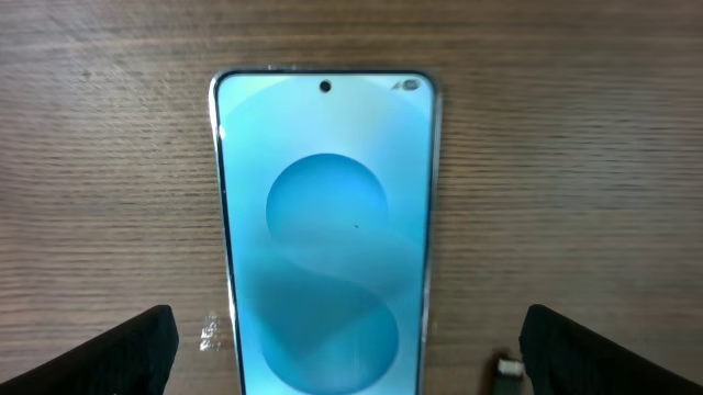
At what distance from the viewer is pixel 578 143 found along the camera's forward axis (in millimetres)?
128

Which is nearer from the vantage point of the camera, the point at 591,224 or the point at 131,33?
the point at 131,33

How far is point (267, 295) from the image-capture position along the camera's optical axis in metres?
0.13

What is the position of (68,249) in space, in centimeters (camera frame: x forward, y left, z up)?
(12.9, 10.4, -1.9)

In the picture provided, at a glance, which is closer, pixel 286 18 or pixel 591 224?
pixel 286 18

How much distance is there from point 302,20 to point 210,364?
0.442ft

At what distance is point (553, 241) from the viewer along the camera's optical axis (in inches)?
5.42

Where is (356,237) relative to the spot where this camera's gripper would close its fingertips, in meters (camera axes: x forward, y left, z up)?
(0.029, -0.002, 0.020)

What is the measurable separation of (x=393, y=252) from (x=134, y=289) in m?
0.10

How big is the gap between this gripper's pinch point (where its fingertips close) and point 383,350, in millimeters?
49

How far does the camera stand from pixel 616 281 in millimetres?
143

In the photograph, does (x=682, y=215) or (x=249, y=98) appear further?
(x=682, y=215)

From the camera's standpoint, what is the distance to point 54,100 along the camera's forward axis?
116 mm

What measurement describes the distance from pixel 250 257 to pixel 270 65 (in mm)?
66

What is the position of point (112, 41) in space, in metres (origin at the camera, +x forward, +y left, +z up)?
(0.113, 0.077, 0.050)

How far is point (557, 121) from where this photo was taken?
0.413ft

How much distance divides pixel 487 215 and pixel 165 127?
0.12 meters

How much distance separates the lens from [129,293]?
0.13 m

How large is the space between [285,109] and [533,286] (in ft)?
0.39

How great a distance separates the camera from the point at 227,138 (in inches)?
4.53

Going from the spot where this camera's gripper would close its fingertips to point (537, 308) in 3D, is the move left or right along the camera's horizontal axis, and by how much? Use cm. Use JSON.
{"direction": "right", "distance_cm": 4.8}

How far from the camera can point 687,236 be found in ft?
0.46

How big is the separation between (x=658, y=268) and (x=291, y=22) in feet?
0.56

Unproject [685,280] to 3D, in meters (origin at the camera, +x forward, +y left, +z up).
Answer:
(0.145, -0.137, -0.034)

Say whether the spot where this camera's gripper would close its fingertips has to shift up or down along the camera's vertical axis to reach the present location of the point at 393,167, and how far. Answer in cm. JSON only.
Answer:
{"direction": "up", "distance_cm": 4.4}
